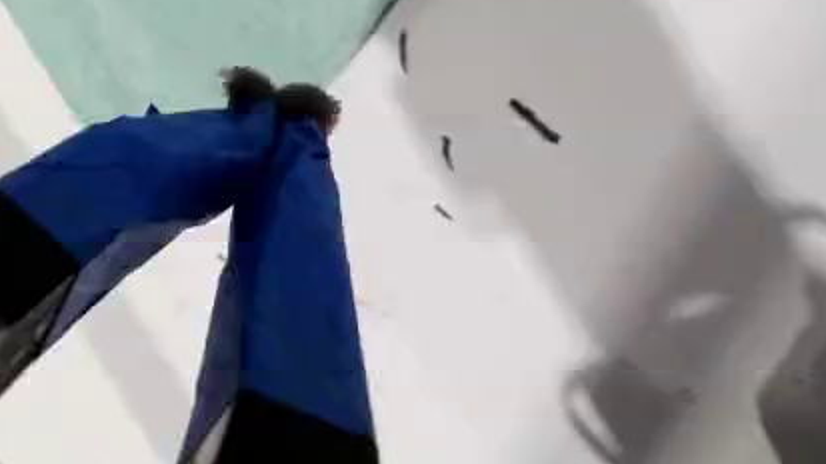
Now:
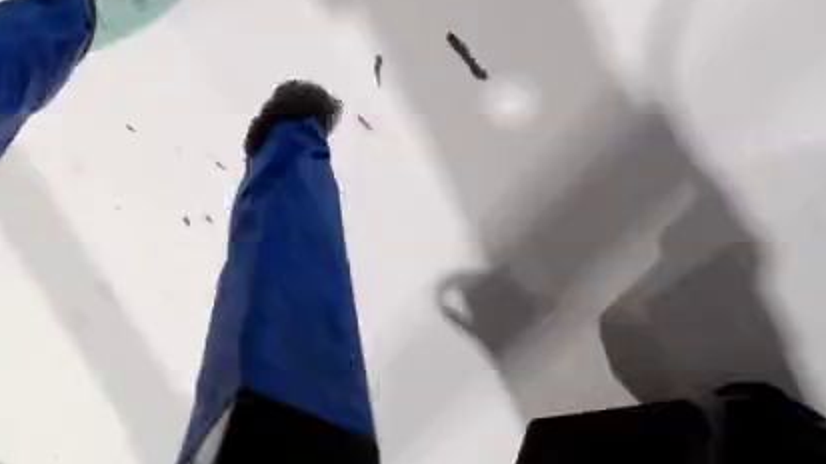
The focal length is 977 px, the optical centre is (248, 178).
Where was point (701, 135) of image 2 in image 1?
[809, 160]
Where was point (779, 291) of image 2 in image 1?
out of view
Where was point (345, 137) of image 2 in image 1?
[431, 232]
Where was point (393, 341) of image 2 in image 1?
out of view
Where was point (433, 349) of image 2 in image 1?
out of view
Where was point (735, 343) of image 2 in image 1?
out of view
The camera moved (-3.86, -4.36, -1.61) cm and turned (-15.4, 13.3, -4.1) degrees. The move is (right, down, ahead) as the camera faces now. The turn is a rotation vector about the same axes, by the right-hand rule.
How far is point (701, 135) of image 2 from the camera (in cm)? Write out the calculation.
Same point in image 1: (809, 160)
Lens distortion: small
Without the rotation = (809, 160) rotated by (15.4, -13.3, 4.1) degrees = (560, -66)
Disparity in y = -66 - 135 = -201 px
Pixels from centre = -66 - 178 = -244 px
Depth = (focal length · move down - pixels from centre · move ahead) / disparity = (977 · (-4.36) - (-244) · (-1.61)) / (-201) = (-4259.72 - 392.84) / (-201) = -4652.56 / (-201) = 23.1 cm
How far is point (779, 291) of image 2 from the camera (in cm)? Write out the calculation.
Same point in image 1: out of view, so can't triangulate
Depth by eye ≈ 23.6 cm
